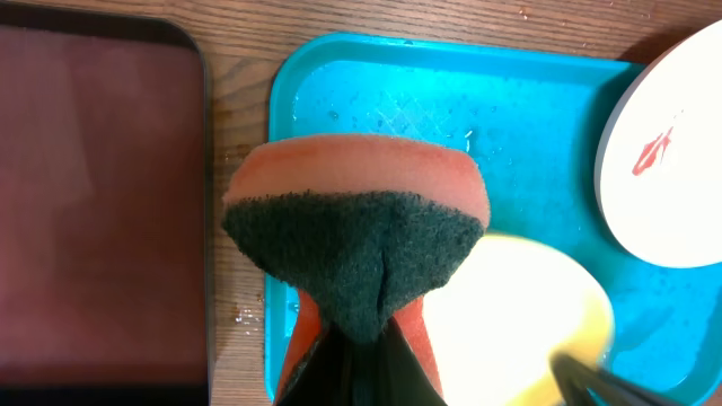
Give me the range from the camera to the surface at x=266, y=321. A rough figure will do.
Approximately 0.28 m.
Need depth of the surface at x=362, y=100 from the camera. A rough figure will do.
0.26 m, roughly.
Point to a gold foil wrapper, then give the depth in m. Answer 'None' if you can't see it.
None
